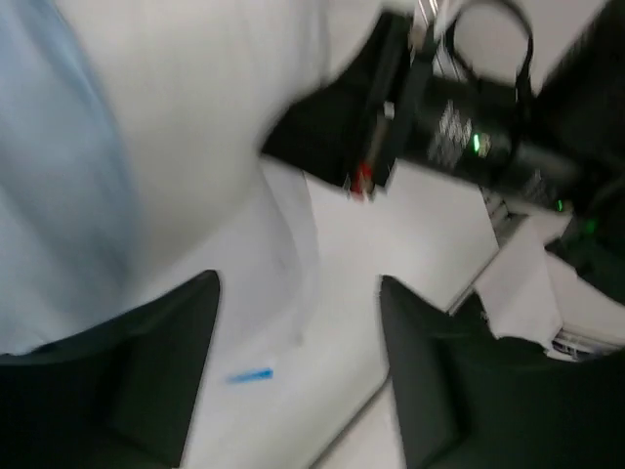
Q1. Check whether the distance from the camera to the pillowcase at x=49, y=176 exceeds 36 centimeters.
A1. no

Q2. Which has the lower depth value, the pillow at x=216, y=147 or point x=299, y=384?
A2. pillow at x=216, y=147

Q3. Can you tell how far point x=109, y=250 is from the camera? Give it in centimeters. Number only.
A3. 31.2

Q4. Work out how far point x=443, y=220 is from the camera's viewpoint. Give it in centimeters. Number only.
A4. 54.5

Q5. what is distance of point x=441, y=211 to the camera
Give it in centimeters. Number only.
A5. 54.1

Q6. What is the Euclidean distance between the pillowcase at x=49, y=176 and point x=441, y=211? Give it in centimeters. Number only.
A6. 46.3

